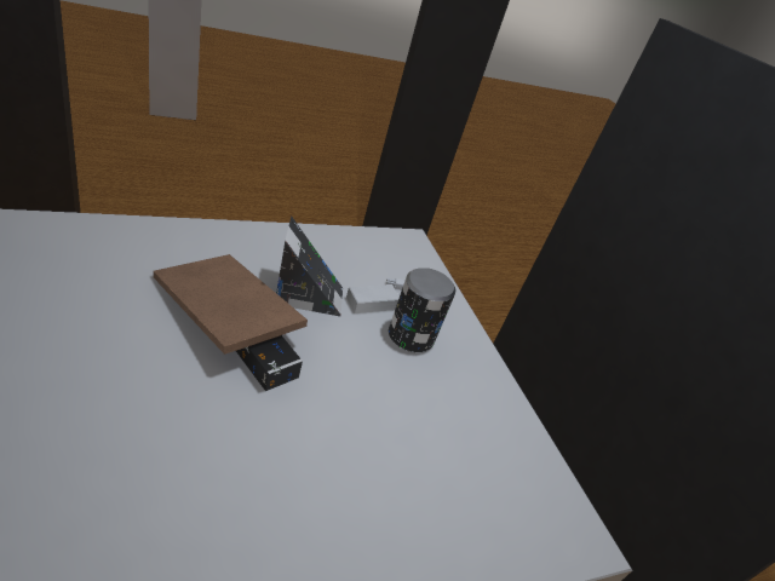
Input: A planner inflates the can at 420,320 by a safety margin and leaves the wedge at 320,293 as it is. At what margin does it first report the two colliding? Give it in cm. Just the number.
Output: 7.6
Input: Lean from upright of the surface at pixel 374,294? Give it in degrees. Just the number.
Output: 89
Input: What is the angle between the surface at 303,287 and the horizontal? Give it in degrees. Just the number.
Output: 90
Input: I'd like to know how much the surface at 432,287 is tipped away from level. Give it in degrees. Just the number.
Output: 0
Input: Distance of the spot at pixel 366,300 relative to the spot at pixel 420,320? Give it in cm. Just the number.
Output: 11.2
